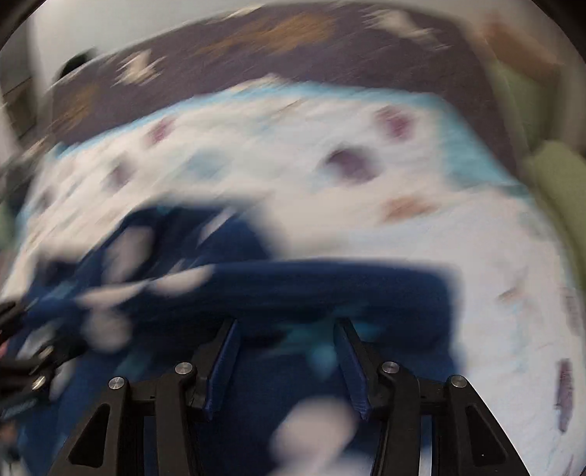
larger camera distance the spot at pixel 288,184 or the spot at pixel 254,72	The spot at pixel 254,72.
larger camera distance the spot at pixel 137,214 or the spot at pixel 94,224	The spot at pixel 94,224.
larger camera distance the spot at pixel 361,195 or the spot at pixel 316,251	The spot at pixel 361,195.
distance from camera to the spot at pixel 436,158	0.44 m.
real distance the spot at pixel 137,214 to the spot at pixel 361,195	0.31 m.
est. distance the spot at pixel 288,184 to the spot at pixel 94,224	0.40 m.
